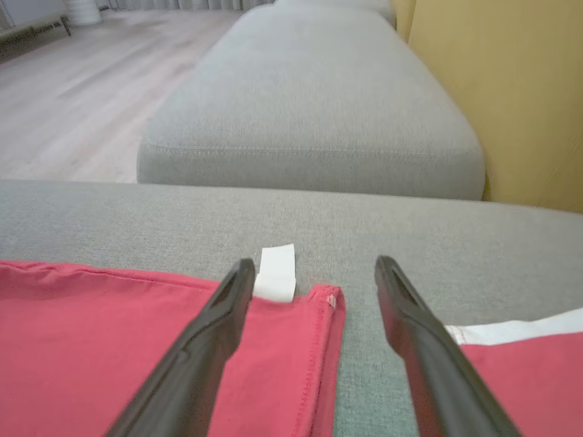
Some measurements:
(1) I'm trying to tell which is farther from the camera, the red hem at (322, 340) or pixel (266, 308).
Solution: Pixel (266, 308)
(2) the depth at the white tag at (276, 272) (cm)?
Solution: 20.9 cm
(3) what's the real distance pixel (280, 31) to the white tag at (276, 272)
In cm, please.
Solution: 79.4 cm
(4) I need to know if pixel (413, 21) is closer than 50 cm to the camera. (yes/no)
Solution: No
